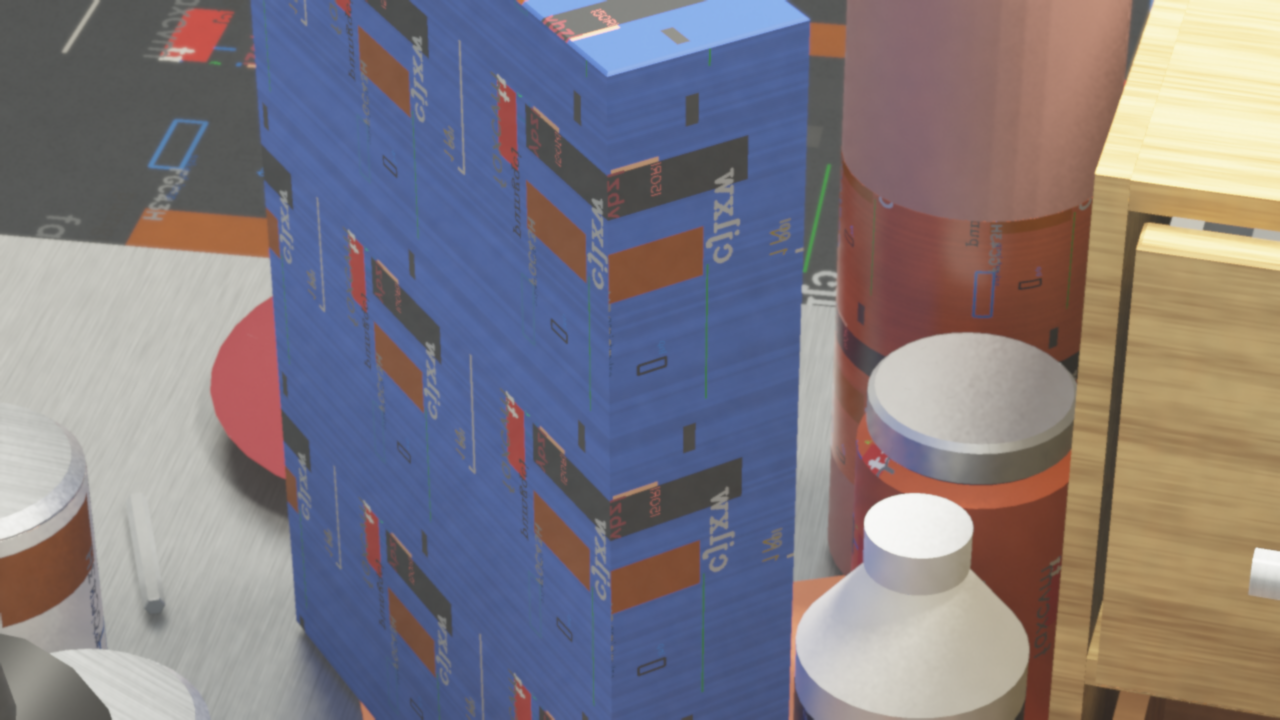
- Next: the spot at pixel (1166, 716) or the spot at pixel (149, 42), which is closer to the camera?
- The spot at pixel (1166, 716).
- Tell me the distance between the camera and the bottle at (911, 628). Round it.
- 93 cm.
- Along the viewing direction, how far away is the spot at pixel (473, 119)? Round it.
- 87 cm.
- In this image, is the spot at pixel (185, 577) over 250 cm away from the camera? Yes or no?
- No.
- distance camera the spot at pixel (1076, 278)
Round it.
- 106 cm.
